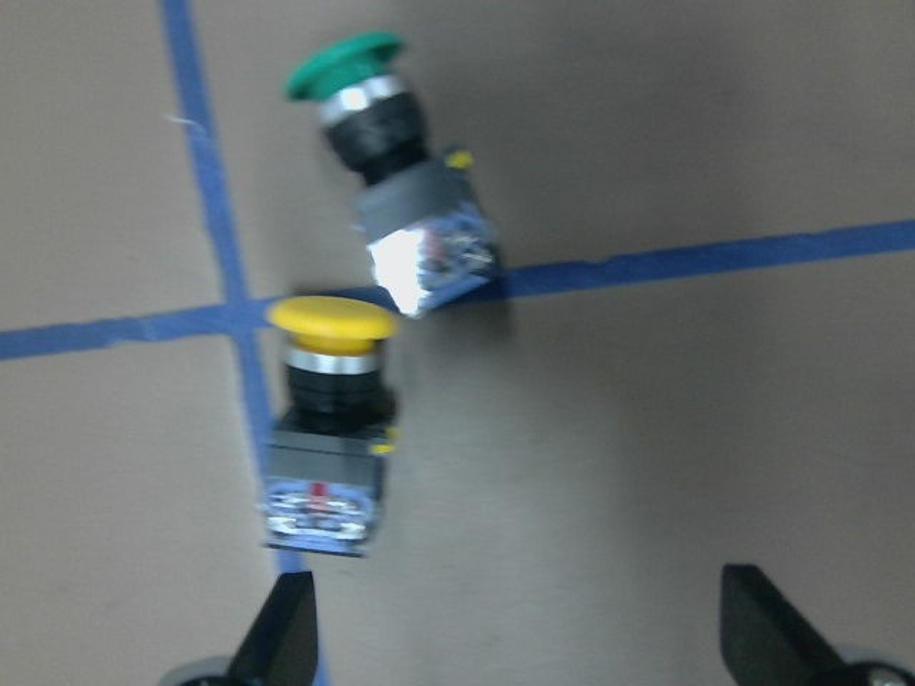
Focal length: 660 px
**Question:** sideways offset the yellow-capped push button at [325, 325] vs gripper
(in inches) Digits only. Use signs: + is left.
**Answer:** +2.2

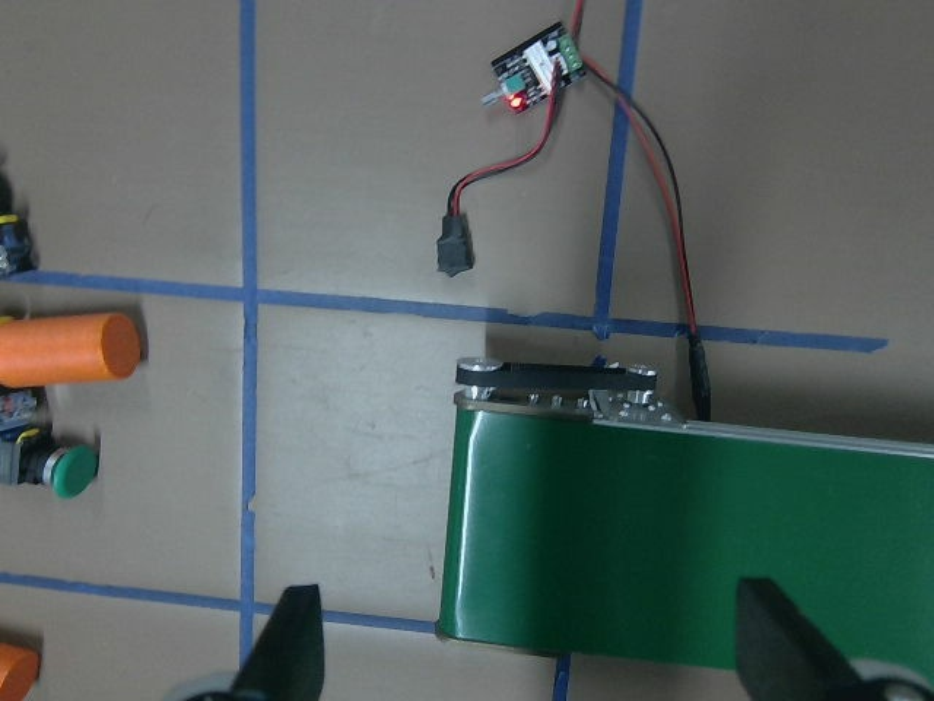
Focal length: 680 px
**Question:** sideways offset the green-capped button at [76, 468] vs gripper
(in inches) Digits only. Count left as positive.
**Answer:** +11.6

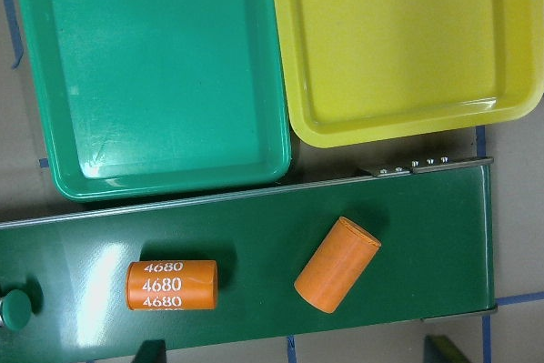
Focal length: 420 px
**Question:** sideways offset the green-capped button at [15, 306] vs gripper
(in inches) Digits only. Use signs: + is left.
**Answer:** +9.8

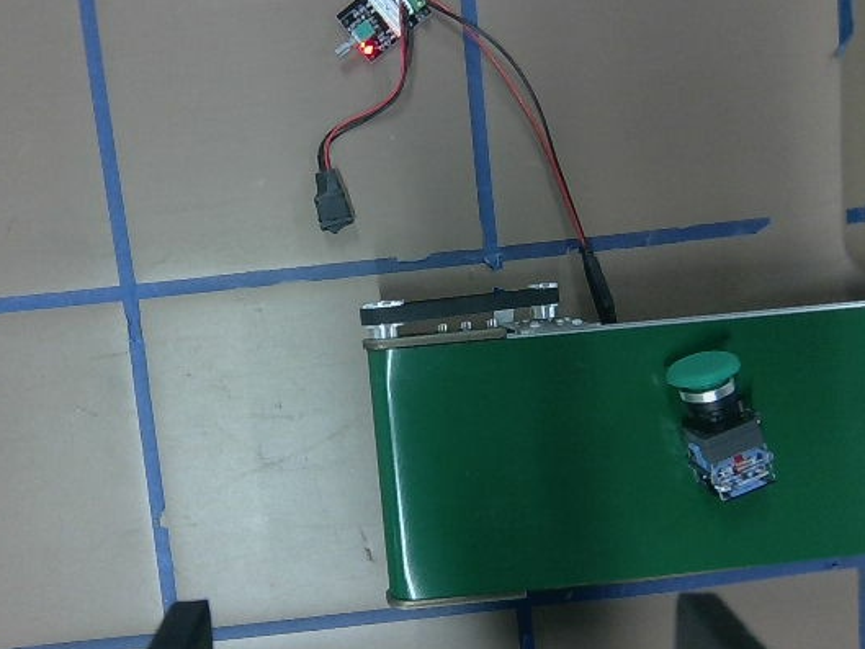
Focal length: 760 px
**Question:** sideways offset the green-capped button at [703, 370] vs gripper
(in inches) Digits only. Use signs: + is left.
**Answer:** -6.6

